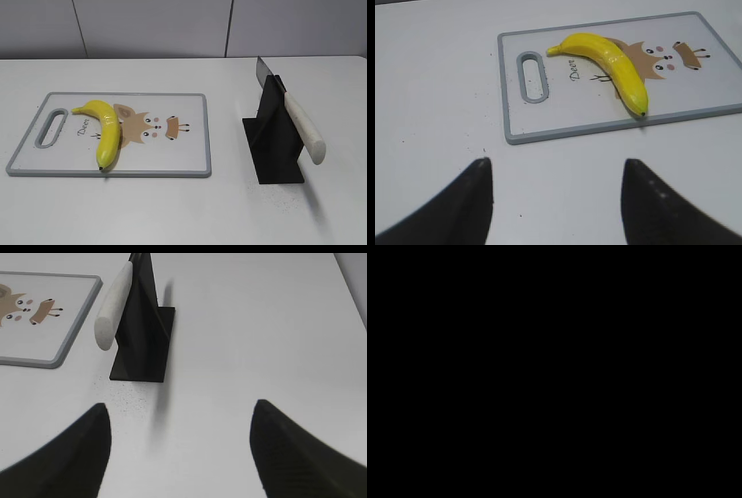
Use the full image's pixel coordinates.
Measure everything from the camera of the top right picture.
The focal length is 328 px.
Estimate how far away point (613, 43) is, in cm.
54.6
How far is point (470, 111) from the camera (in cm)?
45.7
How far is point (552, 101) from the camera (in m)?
0.464
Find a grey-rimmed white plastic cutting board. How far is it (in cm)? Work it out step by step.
Location: (511, 88)
Edges: (502, 89), (740, 62)
Span in the image = sqrt((740 - 502)^2 + (89 - 62)^2) = 240 px
Real span: about 36.3 cm
Distance = focal length * real span / span in the image = 328 * 36.3 / 240 = 49.6 cm
